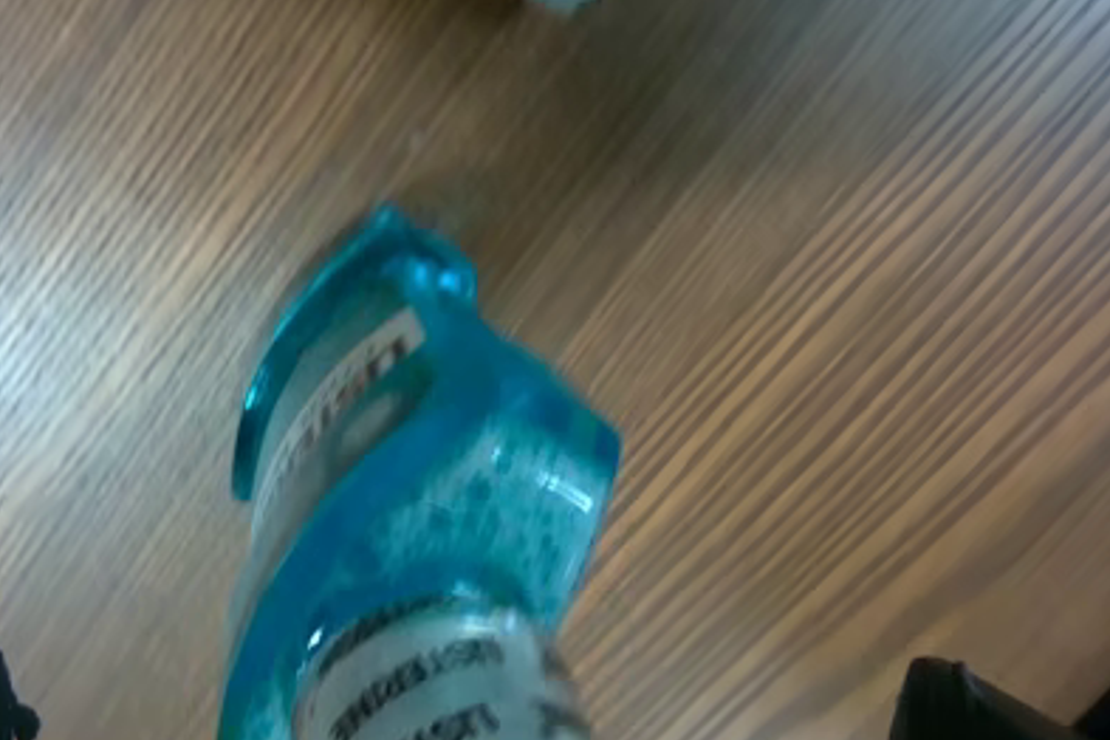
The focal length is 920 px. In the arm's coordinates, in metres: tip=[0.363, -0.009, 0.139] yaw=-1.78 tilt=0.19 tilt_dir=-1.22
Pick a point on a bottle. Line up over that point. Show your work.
Bottle: pixel (427, 458)
Spot straight below the gripper: (446, 702)
Offset right in the image ≈ 0.002 m
Offset up in the image ≈ 0.017 m
Image right, in the arm's axes = (cos(yaw), sin(yaw)) = (cos(-1.78), sin(-1.78)) = (-0.208, -0.978)
Image up, in the arm's axes = (-sin(yaw), cos(yaw)) = (0.978, -0.208)
Move = offset right · image right + offset up · image up = 0.002 · (-0.208, -0.978) + 0.017 · (0.978, -0.208) = (0.016, -0.005) m
New position = tip + move = (0.363, -0.009) + (0.016, -0.005) = (0.379, -0.014) m
Length of the move = √(0.016² + (-0.005)²) = 0.017 m
Lined up already (within 0.02 m)? 0.017 < 0.02, so yes
